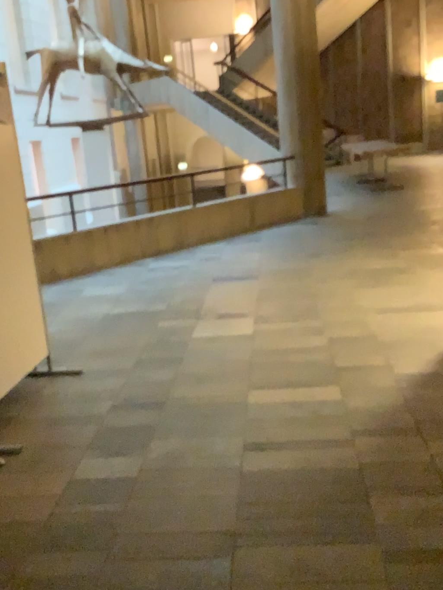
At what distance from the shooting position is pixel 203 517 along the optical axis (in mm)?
2702

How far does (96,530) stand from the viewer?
2666 mm

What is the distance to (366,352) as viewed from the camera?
4.34 meters

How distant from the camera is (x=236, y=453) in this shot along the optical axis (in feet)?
10.5

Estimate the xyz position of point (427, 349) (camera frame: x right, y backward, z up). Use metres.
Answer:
(1.24, -4.28, -0.33)

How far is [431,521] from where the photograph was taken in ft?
8.39

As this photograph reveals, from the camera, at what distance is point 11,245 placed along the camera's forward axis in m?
4.06

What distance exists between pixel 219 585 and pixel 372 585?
19.0 inches

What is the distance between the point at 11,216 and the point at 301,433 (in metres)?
2.10

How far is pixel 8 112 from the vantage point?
4209 mm

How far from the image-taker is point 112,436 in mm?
3480

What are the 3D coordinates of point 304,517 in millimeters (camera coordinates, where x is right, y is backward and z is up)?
(308, -2645, -832)

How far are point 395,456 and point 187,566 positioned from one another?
1.10 metres

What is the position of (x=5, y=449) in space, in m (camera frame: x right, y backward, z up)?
(-1.05, -3.39, -0.75)

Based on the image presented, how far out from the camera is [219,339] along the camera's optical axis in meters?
4.91
